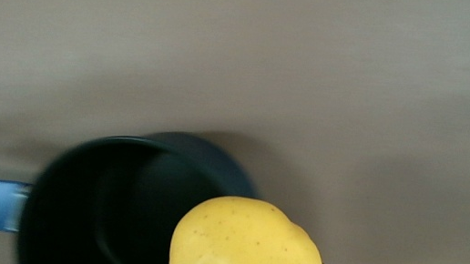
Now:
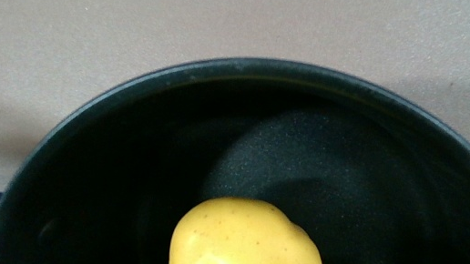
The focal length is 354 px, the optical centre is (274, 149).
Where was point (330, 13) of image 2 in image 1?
[206, 90]
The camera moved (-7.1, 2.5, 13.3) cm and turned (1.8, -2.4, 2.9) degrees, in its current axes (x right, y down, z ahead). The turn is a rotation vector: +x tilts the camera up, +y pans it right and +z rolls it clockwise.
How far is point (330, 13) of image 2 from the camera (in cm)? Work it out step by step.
In image 1: (206, 90)
Lens distortion: small
With the camera's turn undone = (206, 90) rotated by (-1.8, 2.4, -2.9) degrees = (219, 105)
Disparity in x = 219 - 330 = -111 px
Pixels from centre = 219 - 274 = -55 px
Depth = (focal length × move right - pixels from centre × move ahead) / disparity = (354 × (-7.1) - (-55) × 13.3) / (-111) = (-2513.4 - (-731.5)) / (-111) = -1781.9 / (-111) = 16.1 cm
